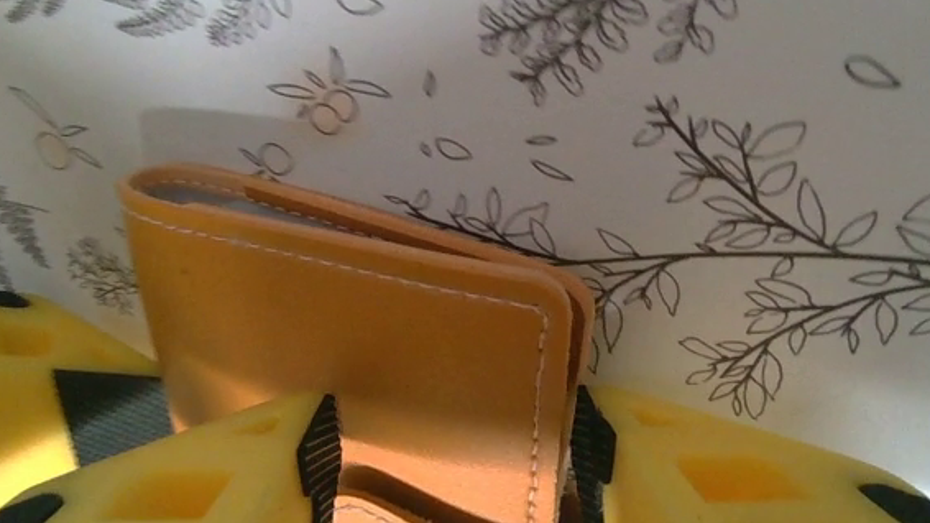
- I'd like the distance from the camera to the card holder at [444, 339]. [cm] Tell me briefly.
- It's roughly 8.5 centimetres from the lens.
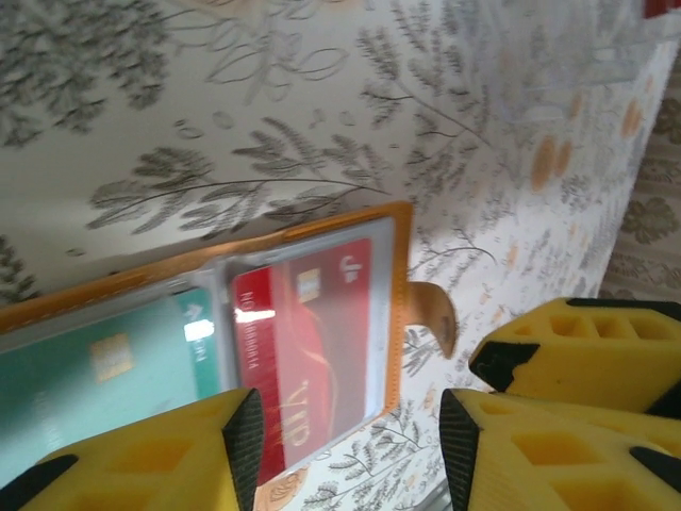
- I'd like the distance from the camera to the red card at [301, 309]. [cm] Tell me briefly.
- It's roughly 13.7 centimetres from the lens.
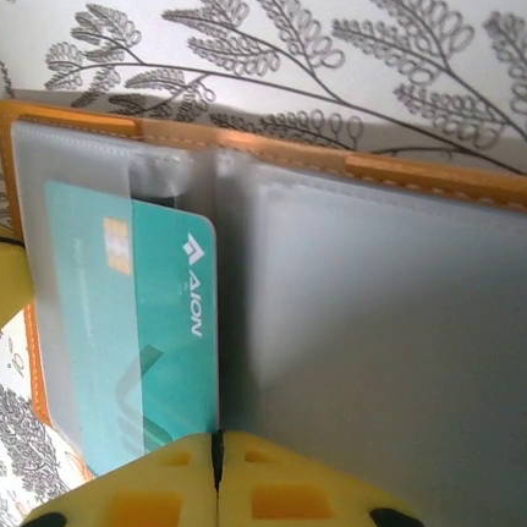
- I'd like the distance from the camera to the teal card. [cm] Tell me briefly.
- It's roughly 9.3 centimetres from the lens.
